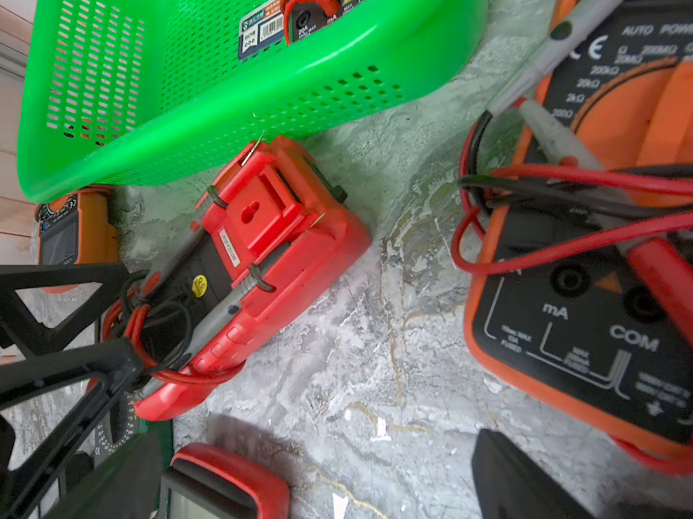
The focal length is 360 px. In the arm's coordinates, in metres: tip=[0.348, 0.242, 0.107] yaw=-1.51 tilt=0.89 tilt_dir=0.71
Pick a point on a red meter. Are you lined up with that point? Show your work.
Red meter: pixel (223, 502)
Where the gripper would land if lowered vertically: (443, 400)
Offset right in the image ≈ -0.116 m
Offset up in the image ≈ -0.058 m
Image right, in the arm's axes = (cos(yaw), sin(yaw)) = (cos(-1.51), sin(-1.51)) = (0.061, -0.998)
Image up, in the arm's axes = (-sin(yaw), cos(yaw)) = (0.998, 0.061)
Move = offset right × image right + offset up × image up = -0.116 × (0.061, -0.998) + (-0.058) × (0.998, 0.061) = (-0.065, 0.112) m
Target = tip + move = (0.348, 0.242) + (-0.065, 0.112) = (0.283, 0.354) m
Distance to move = √((-0.065)² + 0.112²) = 0.129 m
Lined up (within 0.02 m)? 0.129 ≥ 0.02, so no
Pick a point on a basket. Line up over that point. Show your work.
Basket: pixel (145, 103)
Where the gripper would land if lowered vertically: (443, 400)
Offset right in the image ≈ -0.284 m
Offset up in the image ≈ 0.242 m
Image right, in the arm's axes = (cos(yaw), sin(yaw)) = (cos(-1.51), sin(-1.51)) = (0.061, -0.998)
Image up, in the arm's axes = (-sin(yaw), cos(yaw)) = (0.998, 0.061)
Move = offset right × image right + offset up × image up = -0.284 × (0.061, -0.998) + 0.242 × (0.998, 0.061) = (0.224, 0.298) m
Target = tip + move = (0.348, 0.242) + (0.224, 0.298) = (0.572, 0.540) m
Distance to move = √(0.224² + 0.298²) = 0.373 m
Lined up before the move (within 0.02 m)? 0.373 ≥ 0.02, so no
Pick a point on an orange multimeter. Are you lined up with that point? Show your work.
Orange multimeter: pixel (77, 235)
Where the gripper would land if lowered vertically: (443, 400)
Offset right in the image ≈ -0.325 m
Offset up in the image ≈ 0.112 m
Image right, in the arm's axes = (cos(yaw), sin(yaw)) = (cos(-1.51), sin(-1.51)) = (0.061, -0.998)
Image up, in the arm's axes = (-sin(yaw), cos(yaw)) = (0.998, 0.061)
Move = offset right × image right + offset up × image up = -0.325 × (0.061, -0.998) + 0.112 × (0.998, 0.061) = (0.092, 0.331) m
Target = tip + move = (0.348, 0.242) + (0.092, 0.331) = (0.440, 0.573) m
Distance to move = √(0.092² + 0.331²) = 0.344 m
Lined up (within 0.02 m)? 0.344 ≥ 0.02, so no
